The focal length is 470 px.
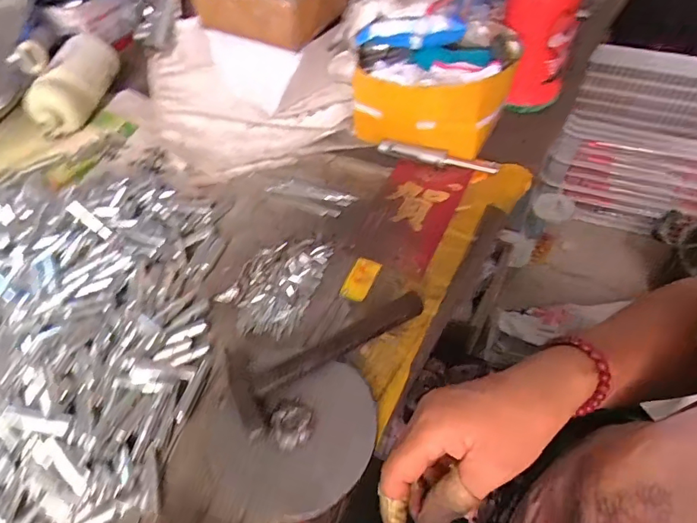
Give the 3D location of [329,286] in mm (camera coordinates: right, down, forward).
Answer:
(-19, 24, 453)

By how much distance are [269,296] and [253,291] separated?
0.79 inches

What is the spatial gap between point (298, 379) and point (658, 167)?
43.98 inches

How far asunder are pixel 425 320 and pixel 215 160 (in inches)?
13.00

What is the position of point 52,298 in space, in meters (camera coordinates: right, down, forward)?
(-0.249, 0.031, 0.397)

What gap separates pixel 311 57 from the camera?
23.32 inches

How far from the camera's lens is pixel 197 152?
23.20 inches

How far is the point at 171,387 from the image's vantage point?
385 mm

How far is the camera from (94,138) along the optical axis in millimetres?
596

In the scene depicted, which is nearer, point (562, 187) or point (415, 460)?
point (415, 460)

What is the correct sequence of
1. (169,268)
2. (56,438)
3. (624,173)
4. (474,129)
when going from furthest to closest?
(624,173) > (474,129) > (169,268) > (56,438)

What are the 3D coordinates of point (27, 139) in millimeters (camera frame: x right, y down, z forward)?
(-418, -158, 614)

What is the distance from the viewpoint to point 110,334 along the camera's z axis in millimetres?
403

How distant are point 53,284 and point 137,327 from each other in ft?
0.262

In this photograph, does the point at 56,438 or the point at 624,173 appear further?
the point at 624,173

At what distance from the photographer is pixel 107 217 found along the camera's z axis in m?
0.464

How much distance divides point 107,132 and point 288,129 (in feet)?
0.755

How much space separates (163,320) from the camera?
1.411 feet

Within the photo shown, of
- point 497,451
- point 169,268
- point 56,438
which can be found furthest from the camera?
point 169,268

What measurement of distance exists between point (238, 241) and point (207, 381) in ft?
0.523

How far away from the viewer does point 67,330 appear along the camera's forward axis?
0.386 m

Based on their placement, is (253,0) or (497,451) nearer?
(497,451)

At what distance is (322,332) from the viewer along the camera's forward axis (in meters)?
0.420
